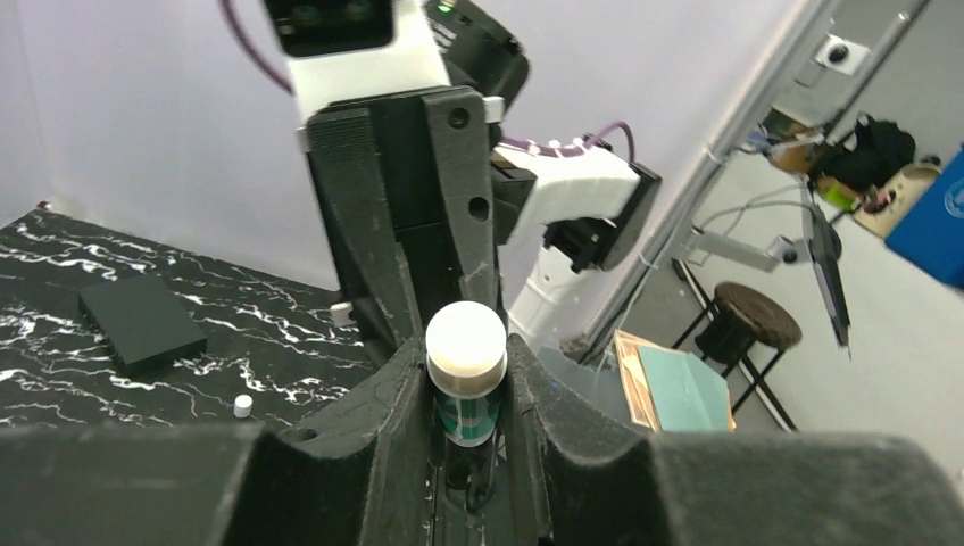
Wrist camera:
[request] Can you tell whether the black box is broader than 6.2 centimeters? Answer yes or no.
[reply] Yes.
